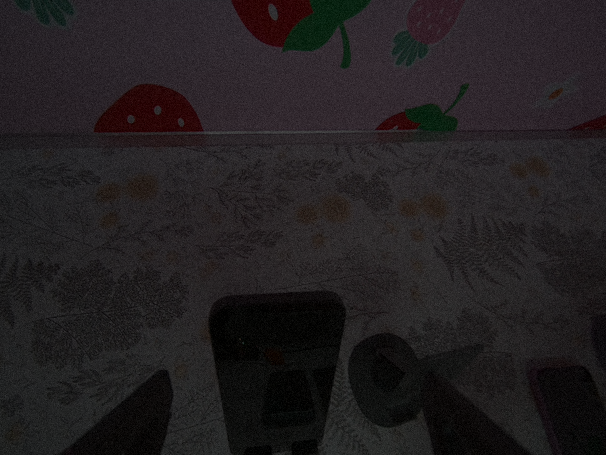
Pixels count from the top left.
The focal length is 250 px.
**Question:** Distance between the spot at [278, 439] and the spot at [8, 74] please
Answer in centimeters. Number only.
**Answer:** 47.5

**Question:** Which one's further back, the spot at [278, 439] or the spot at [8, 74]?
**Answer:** spot at [8, 74]

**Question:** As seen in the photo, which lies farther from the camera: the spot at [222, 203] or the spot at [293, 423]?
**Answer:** spot at [222, 203]

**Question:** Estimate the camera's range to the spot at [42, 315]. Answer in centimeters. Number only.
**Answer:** 26.2

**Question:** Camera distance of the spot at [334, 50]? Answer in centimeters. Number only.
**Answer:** 33.3

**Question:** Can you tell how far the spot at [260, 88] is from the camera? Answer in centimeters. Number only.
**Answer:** 36.2

